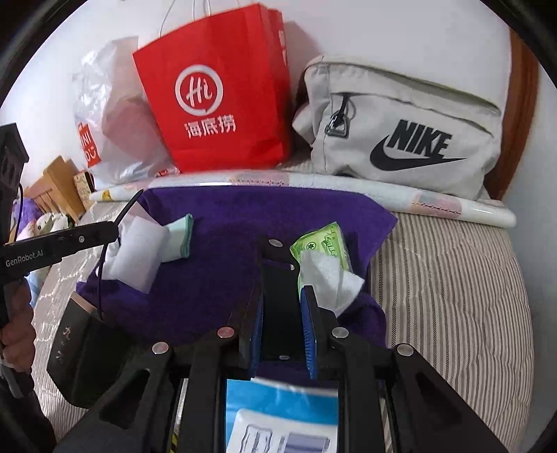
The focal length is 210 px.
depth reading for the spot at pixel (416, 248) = 227mm
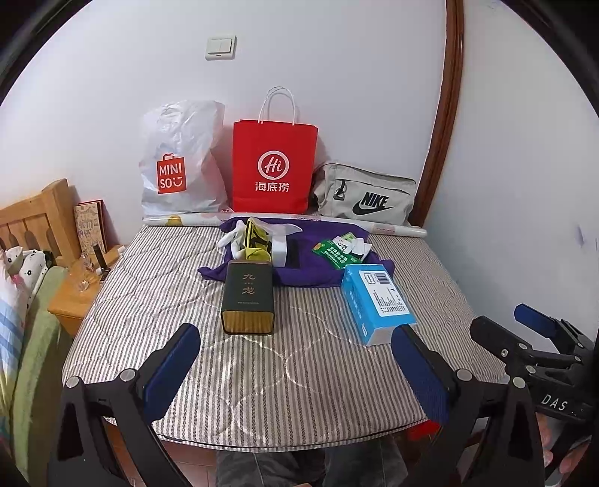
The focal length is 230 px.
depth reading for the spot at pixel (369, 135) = 677mm
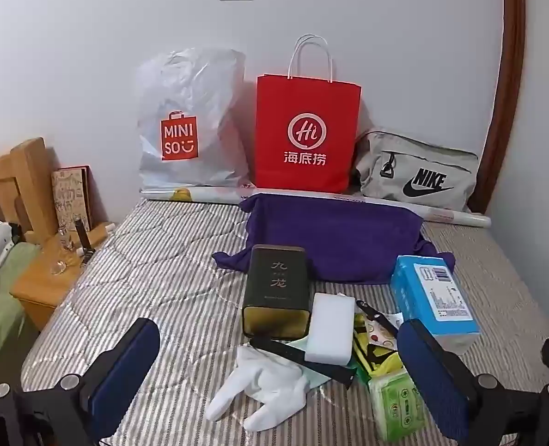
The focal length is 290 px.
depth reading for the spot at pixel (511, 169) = 628mm
